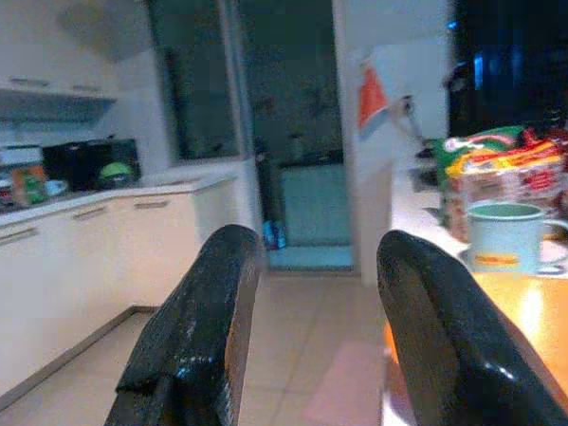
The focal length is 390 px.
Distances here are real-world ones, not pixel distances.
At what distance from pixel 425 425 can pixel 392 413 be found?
21.7 centimetres

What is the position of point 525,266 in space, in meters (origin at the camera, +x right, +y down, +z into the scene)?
(0.282, 0.062, 0.445)

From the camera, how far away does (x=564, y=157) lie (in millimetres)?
555

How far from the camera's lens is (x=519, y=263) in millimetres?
445

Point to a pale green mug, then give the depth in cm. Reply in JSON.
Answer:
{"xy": [508, 236], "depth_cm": 44.0}

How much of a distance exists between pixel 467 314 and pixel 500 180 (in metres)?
0.577

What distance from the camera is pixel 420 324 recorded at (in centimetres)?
7.1

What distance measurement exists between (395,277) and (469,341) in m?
0.028

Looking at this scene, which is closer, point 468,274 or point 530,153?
point 468,274

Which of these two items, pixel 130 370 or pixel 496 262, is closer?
pixel 130 370

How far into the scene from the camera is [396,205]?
2.848ft

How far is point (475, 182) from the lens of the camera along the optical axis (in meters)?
0.568

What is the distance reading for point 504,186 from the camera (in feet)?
1.833

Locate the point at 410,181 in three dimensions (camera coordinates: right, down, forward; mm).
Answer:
(372, -92, 1133)

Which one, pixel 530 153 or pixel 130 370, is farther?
pixel 530 153

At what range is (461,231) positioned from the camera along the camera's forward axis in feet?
1.997

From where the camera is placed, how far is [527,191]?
0.552 metres

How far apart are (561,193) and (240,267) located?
24.32 inches
